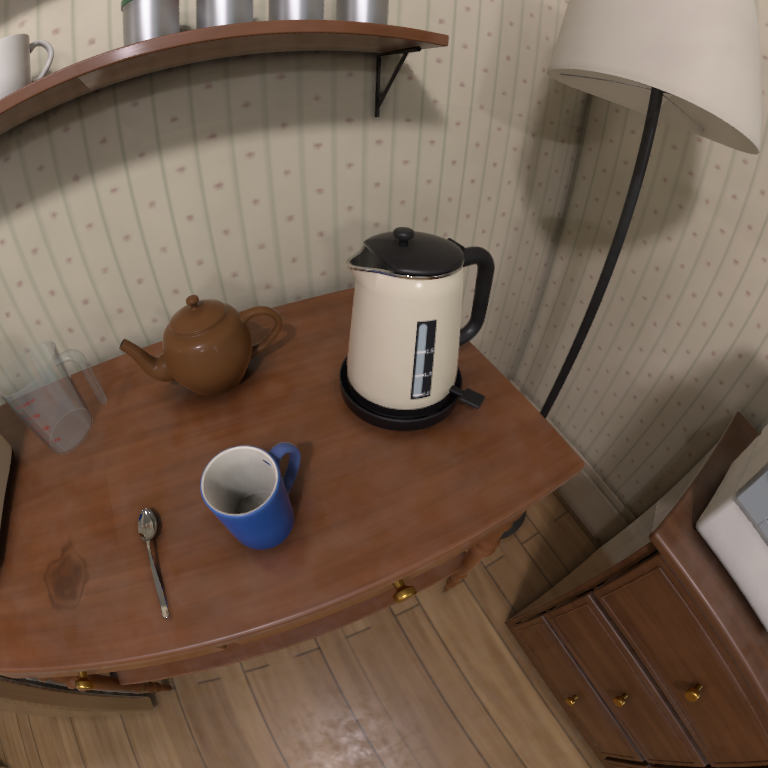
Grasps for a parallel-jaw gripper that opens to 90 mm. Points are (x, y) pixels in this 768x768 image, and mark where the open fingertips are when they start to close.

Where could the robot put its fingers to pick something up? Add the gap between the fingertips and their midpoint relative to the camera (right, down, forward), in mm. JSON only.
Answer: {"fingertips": [[209, 515], [285, 473]], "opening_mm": 90, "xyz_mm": [-135, 110, 328]}

